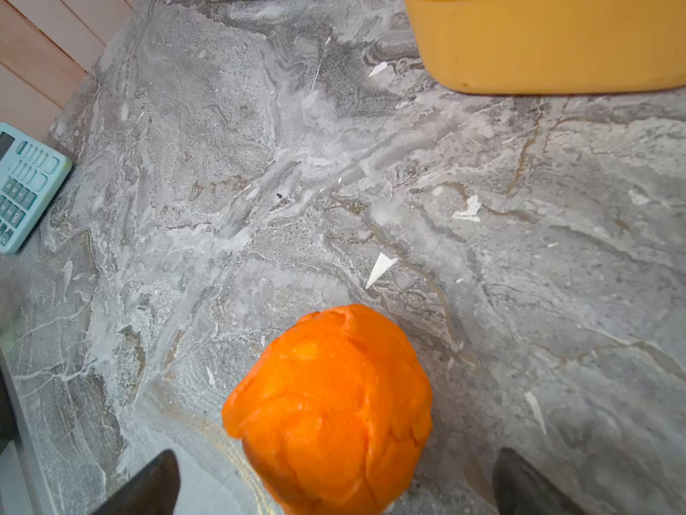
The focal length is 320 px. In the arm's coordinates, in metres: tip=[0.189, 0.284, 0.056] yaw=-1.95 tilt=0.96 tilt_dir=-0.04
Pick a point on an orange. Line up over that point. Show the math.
Orange: pixel (330, 419)
Going straight down, the gripper lands at: (341, 468)
Error right in the picture ≈ 0.006 m, after correcting for the viewing angle (in raw pixels, the point is left of the landing spot)
Error up in the picture ≈ 0.012 m
Picture right, in the arm's axes = (cos(yaw), sin(yaw)) = (cos(-1.95), sin(-1.95)) = (-0.370, -0.929)
Picture up, in the arm's axes = (-sin(yaw), cos(yaw)) = (0.929, -0.370)
Move = error right × picture right + error up × picture up = 0.006 × (-0.370, -0.929) + 0.012 × (0.929, -0.370) = (0.009, -0.010) m
Target = tip + move = (0.189, 0.284) + (0.009, -0.010) = (0.198, 0.274) m
Distance to move = √(0.009² + (-0.010)²) = 0.013 m
Lined up to begin with (within 0.02 m)? 0.013 < 0.02, so yes
